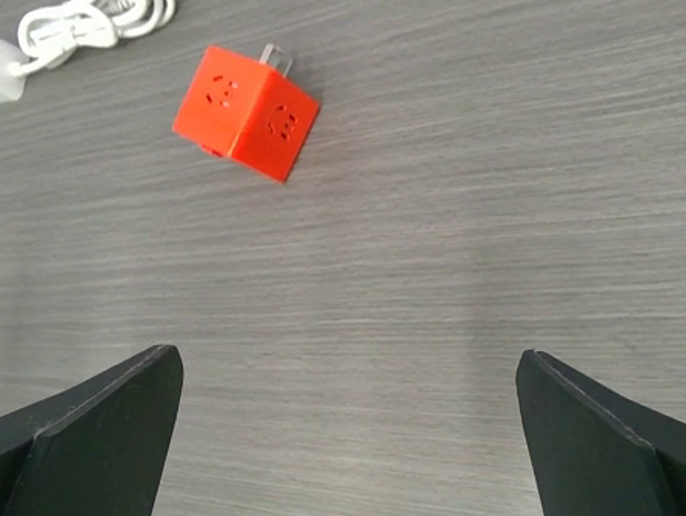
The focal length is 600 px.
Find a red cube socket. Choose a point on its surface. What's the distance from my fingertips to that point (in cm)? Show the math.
Where the fingertips would meet: at (346, 363), depth ≈ 14.9 cm
Red cube socket: at (243, 113), depth ≈ 35.6 cm
Ahead = object depth - fingertip depth = 35.6 - 14.9 = 20.7 cm
Right of the fingertips ≈ -6.5 cm
Down from the fingertips ≈ -12.3 cm
Straight-line distance = √(ahead² + right² + down²) = √(20.7² + (-6.5)² + (-12.3)²) = 24.9 cm
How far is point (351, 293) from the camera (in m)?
0.375
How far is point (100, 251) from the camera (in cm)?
48.4
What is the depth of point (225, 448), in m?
0.402
